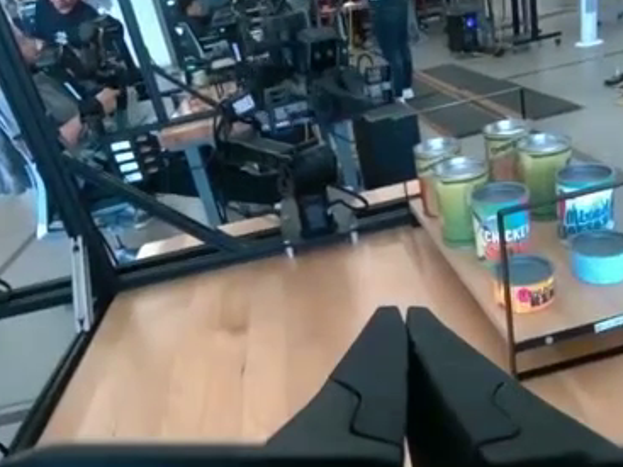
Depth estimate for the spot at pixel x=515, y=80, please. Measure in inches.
192.5 inches.

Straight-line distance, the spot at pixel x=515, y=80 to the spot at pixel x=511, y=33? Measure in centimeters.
76.5 centimeters.

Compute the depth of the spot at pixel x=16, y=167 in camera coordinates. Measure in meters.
2.706 meters.

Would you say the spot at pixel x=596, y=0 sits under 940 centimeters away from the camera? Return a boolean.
True

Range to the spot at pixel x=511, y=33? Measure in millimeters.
5349 millimeters.

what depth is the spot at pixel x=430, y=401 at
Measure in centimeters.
7.9 centimeters.

